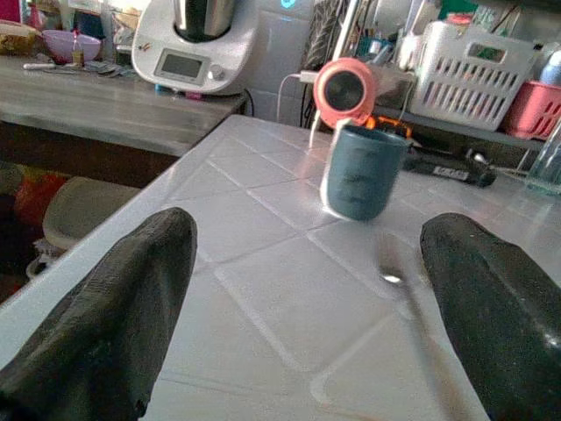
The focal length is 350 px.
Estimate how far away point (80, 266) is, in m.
0.23
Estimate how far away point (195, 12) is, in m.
0.84
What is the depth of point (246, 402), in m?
0.16
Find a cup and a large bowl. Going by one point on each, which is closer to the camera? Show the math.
Cup: pixel (365, 161), depth ~ 34.3 cm
Large bowl: pixel (59, 41), depth ~ 91.0 cm
Comparison: 34.3 < 91.0
Answer: cup
